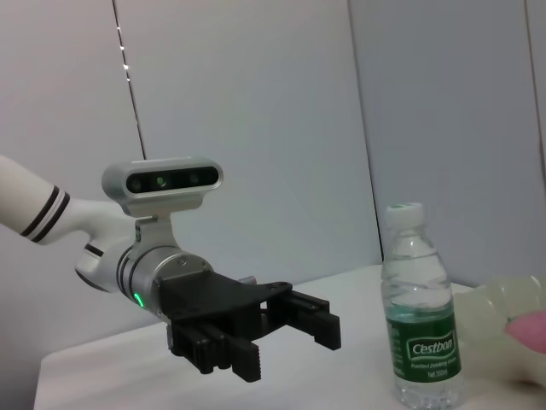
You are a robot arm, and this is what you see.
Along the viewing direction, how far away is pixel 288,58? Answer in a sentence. The camera is 90.3 centimetres from pixel 288,58.
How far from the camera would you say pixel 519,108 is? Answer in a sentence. I'd say 62.8 centimetres.
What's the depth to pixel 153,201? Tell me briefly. About 41.2 centimetres from the camera.
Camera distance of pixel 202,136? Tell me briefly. 85.9 centimetres from the camera.
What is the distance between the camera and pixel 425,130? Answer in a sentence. Its depth is about 80.2 centimetres.
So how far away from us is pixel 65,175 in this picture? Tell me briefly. About 79.0 centimetres from the camera.
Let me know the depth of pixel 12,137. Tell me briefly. Roughly 75.8 centimetres from the viewpoint.
